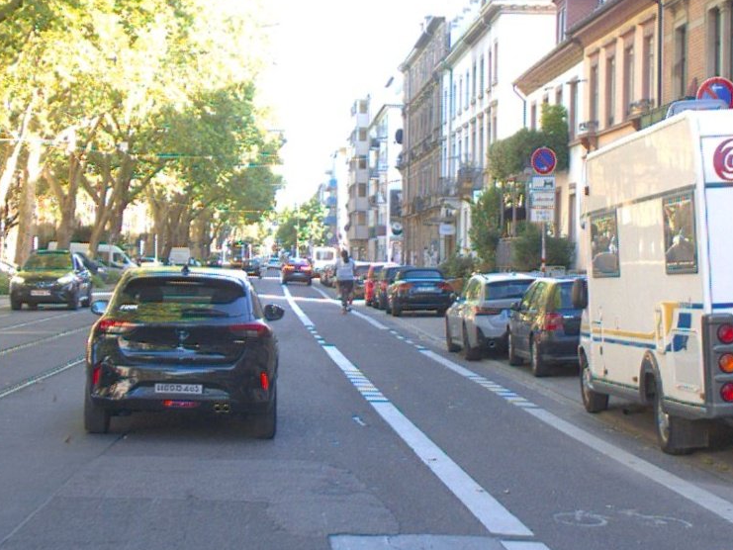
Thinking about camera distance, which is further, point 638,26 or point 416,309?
point 416,309

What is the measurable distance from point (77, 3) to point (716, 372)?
120 ft

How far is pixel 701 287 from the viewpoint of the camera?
12.7 metres

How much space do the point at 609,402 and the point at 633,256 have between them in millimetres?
3517

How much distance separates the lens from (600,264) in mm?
16805

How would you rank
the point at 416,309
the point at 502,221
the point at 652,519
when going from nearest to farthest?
the point at 652,519
the point at 416,309
the point at 502,221

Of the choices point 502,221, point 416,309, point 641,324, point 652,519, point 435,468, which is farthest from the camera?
point 502,221

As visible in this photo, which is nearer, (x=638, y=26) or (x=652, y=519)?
(x=652, y=519)

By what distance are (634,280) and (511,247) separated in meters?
41.7

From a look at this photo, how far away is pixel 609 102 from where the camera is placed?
157 ft

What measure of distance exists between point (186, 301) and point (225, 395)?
0.99 meters

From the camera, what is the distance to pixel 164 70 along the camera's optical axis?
73.5m

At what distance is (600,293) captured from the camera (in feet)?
54.9

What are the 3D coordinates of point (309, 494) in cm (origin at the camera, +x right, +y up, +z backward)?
(-38, -139, -1067)

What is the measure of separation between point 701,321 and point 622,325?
9.76 ft

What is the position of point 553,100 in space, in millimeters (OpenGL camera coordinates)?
(6625, 5931, -57042)

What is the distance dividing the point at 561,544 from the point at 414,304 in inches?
1484

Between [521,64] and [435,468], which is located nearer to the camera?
[435,468]

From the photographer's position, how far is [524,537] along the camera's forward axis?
30.5 feet

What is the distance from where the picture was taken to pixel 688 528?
9.91m

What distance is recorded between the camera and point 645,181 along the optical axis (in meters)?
14.4

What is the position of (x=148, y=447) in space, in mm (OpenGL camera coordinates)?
(-1781, -1350, -13049)

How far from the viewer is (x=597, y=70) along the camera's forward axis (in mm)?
50075
